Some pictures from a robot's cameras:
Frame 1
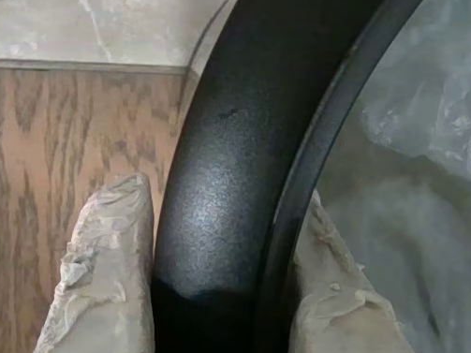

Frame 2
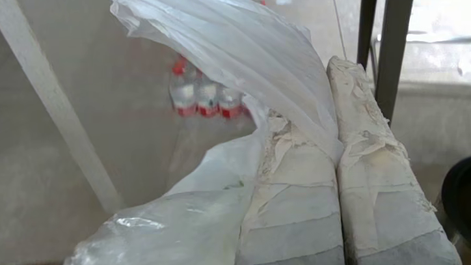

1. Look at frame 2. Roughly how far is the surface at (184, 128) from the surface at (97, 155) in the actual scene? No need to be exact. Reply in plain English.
Somewhere around 472 mm.
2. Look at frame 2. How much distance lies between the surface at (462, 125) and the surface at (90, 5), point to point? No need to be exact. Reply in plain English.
Best guess: 966 mm.
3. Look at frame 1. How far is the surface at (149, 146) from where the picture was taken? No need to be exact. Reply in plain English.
The camera is 415 mm from the surface at (149, 146).
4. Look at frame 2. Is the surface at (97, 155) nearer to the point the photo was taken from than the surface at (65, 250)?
Yep.
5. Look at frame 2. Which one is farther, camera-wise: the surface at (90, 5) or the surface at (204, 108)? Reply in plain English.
I'd go with the surface at (204, 108).
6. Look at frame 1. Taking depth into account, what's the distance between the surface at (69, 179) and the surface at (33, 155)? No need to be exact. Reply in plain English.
They're about 30 mm apart.
